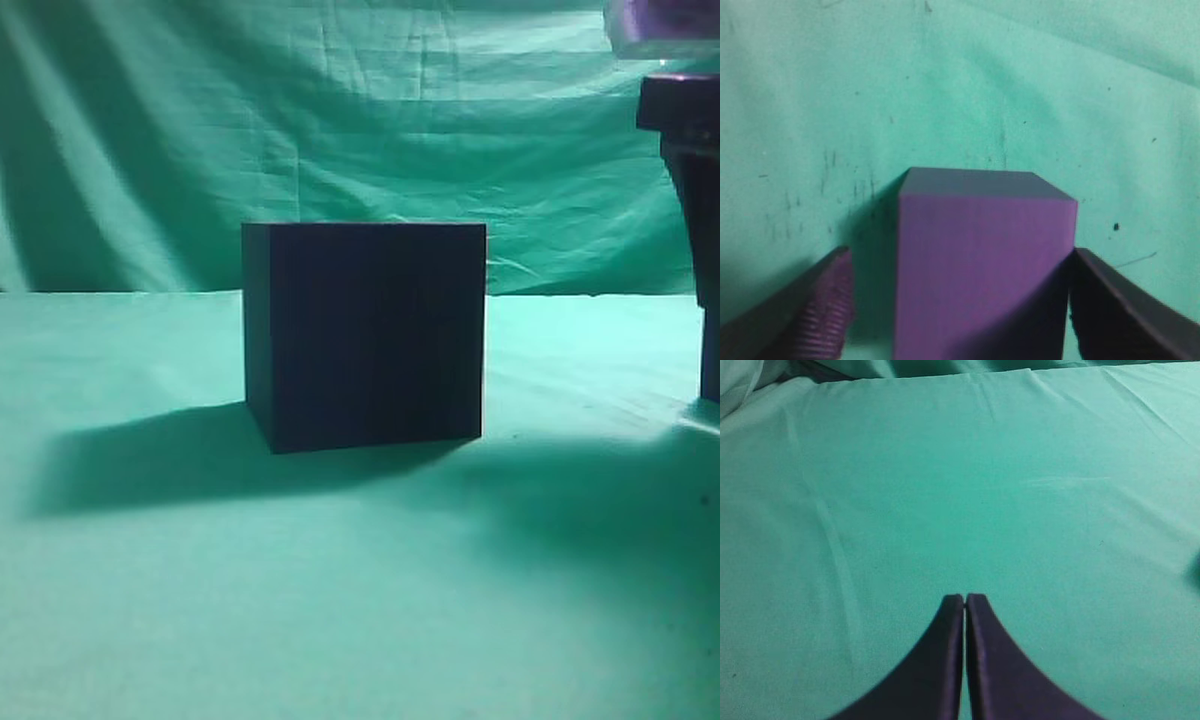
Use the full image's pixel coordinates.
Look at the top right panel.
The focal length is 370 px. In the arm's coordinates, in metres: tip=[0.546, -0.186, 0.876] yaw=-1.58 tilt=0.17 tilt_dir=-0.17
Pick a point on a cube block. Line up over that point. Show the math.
Cube block: at (984, 263)
Where the gripper would land: (958, 244)
Gap right in the picture ≈ 0.008 m
Gap up in the picture ≈ -0.004 m
Picture right, in the arm's axes = (cos(yaw), sin(yaw)) = (cos(-1.58), sin(-1.58)) = (-0.009, -1.000)
Picture up, in the arm's axes = (-sin(yaw), cos(yaw)) = (1.000, -0.009)
Move = gap right × picture right + gap up × picture up = 0.008 × (-0.009, -1.000) + (-0.004) × (1.000, -0.009) = (-0.004, -0.008) m
New position = tip + move = (0.546, -0.186) + (-0.004, -0.008) = (0.542, -0.194) m
Length of the move = √((-0.004)² + (-0.008)²) = 0.009 m
Already lined up (within 0.02 m)? 0.009 < 0.02, so yes
